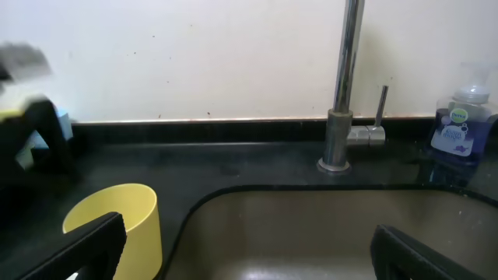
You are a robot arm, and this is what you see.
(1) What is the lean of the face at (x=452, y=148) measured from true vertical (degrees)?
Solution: About 4 deg
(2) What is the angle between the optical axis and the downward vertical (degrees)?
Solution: About 62 deg
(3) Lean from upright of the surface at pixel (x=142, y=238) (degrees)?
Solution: About 3 deg
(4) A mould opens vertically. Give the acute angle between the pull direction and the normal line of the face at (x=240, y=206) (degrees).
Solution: About 78 deg
